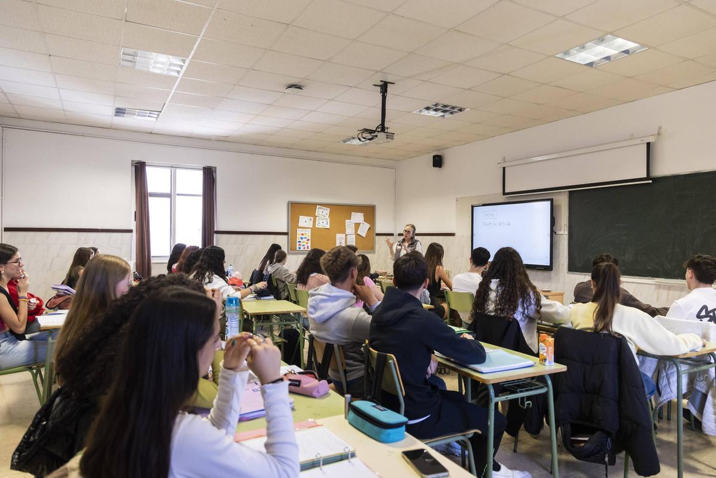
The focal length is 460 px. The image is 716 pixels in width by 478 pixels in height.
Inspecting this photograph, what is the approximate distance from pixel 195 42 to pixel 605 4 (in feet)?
10.8

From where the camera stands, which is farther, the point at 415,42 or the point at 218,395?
the point at 415,42

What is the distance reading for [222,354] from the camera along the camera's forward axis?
7.09ft

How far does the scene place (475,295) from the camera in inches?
131

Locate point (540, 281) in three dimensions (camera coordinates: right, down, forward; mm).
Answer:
(2643, 610, 6738)

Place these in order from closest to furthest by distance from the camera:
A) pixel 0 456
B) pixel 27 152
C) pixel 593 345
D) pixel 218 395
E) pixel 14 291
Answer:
pixel 218 395 < pixel 593 345 < pixel 0 456 < pixel 14 291 < pixel 27 152

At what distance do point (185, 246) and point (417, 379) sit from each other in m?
5.51

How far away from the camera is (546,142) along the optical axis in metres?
6.62

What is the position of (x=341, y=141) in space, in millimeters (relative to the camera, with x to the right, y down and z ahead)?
(-282, -1669, 8000)

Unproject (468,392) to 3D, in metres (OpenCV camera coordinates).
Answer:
(0.60, 0.83, 2.52)

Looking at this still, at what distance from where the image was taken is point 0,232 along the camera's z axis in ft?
21.5

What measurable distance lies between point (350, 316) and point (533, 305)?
4.23ft

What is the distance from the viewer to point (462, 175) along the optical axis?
808 centimetres

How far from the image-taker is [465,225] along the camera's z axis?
26.2 ft

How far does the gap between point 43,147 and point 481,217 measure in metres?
6.73

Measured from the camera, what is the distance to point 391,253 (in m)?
8.05

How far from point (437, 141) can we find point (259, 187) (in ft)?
10.6

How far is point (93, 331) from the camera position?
4.20 ft

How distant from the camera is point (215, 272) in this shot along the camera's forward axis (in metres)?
4.12

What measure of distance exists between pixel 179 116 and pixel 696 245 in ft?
21.4

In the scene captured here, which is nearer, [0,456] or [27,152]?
[0,456]

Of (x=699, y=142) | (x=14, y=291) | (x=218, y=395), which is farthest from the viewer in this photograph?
(x=699, y=142)

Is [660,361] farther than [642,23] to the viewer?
No
